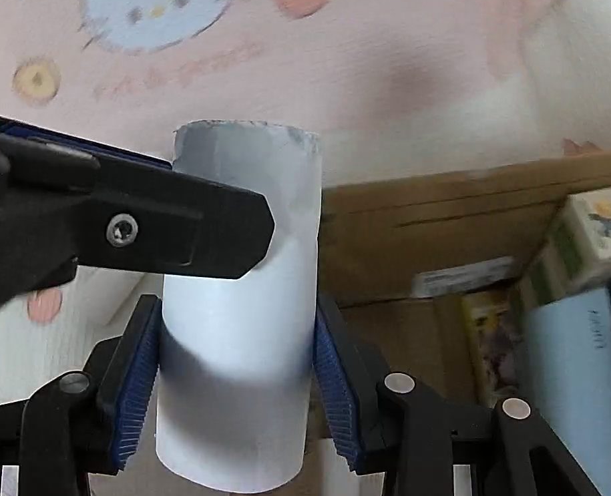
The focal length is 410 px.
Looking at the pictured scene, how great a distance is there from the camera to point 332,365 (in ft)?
0.310

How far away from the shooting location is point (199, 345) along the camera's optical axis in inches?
3.87

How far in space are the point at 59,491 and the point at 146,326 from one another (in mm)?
55

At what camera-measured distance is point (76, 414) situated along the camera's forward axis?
6.7cm

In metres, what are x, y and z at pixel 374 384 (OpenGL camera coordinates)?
(0.016, -0.030, -0.086)

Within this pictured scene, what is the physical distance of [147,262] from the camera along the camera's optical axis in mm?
69

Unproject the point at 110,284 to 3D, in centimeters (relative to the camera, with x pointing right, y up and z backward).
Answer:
(-16.8, -3.5, -32.9)

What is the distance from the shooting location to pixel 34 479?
47 mm

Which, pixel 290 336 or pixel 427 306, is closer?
pixel 290 336

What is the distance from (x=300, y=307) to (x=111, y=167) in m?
0.060

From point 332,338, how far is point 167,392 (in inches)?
1.87

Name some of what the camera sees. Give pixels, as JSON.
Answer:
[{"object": "box", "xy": [431, 200]}]

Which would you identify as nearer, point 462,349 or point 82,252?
point 82,252

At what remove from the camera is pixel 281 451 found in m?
0.106

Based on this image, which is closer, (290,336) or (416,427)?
(416,427)

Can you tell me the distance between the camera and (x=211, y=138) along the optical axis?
9.4cm

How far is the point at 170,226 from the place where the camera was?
7.0cm
